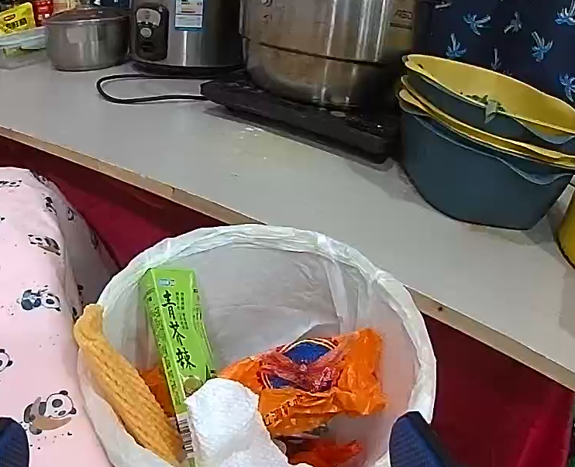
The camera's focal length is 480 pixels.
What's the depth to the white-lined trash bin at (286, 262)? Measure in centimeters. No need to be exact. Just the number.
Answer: 43
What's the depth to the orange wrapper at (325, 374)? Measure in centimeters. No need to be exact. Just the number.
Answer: 39
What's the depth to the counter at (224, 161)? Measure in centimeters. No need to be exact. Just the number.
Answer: 55
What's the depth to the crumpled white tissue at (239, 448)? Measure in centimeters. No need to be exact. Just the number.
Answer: 31
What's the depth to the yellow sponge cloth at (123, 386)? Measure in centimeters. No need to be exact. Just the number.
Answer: 27
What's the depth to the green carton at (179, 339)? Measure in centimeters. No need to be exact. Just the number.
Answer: 35
